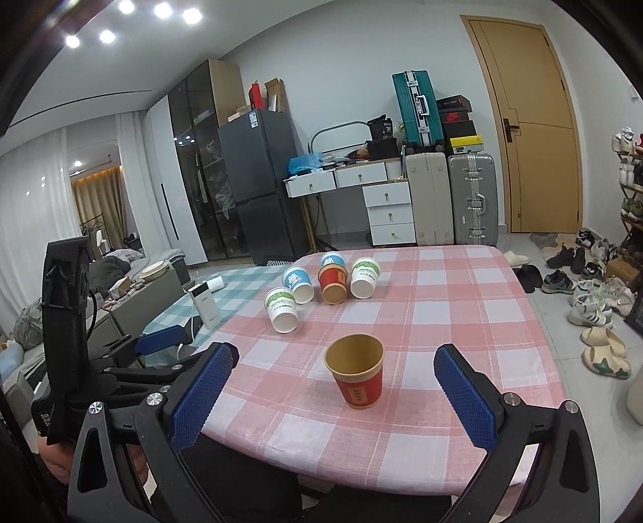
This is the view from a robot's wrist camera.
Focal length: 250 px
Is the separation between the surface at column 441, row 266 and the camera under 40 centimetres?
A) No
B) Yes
A
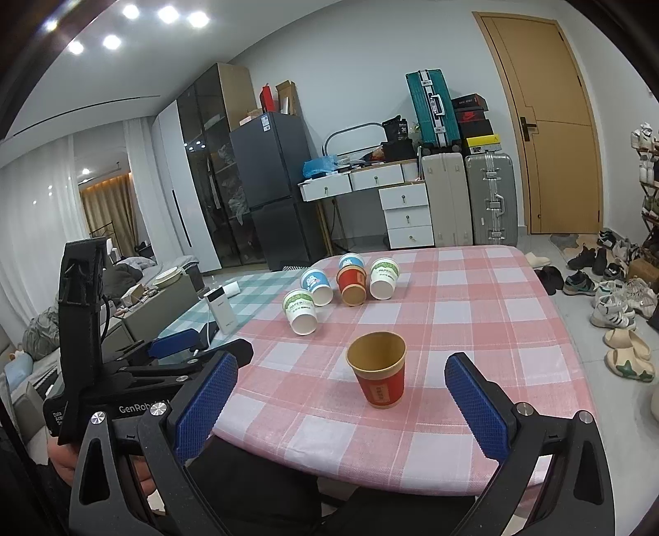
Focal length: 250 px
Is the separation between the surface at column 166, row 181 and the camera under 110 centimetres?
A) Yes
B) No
B
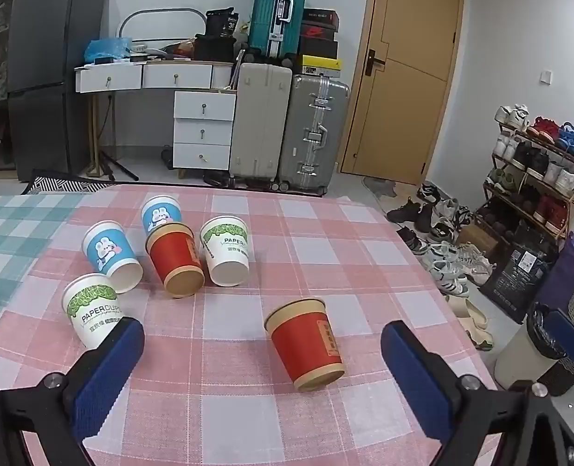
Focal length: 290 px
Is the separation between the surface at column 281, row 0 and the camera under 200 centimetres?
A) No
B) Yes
B
